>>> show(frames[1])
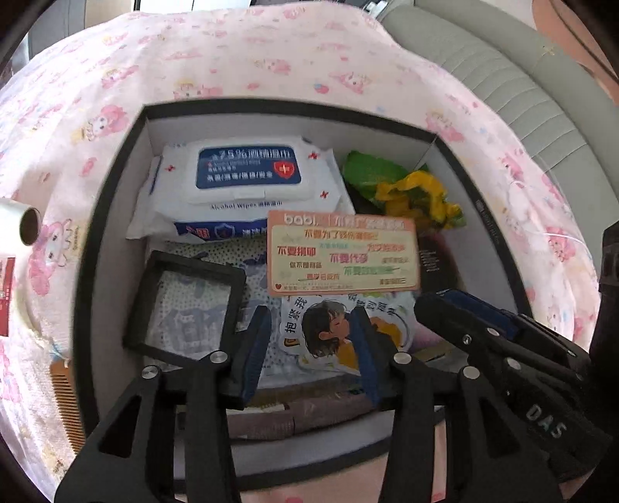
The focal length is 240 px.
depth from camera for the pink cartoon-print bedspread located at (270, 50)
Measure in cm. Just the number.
40.9
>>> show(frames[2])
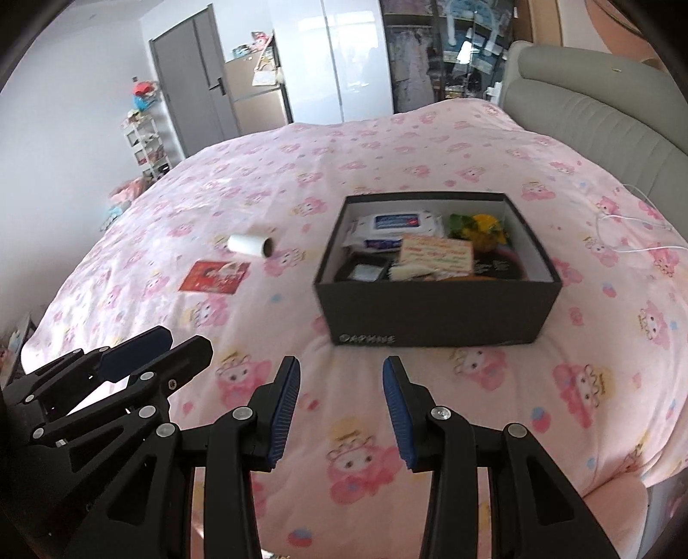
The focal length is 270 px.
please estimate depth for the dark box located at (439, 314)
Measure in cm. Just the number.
29.4
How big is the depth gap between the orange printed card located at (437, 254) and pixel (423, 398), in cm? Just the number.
27.8
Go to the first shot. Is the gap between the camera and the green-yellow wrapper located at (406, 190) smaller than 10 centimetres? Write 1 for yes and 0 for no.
0
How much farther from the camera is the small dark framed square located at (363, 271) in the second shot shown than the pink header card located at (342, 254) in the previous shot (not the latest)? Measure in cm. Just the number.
25.6
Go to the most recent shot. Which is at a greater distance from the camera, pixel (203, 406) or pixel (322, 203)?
pixel (322, 203)
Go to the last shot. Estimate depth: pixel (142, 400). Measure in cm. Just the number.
7.5
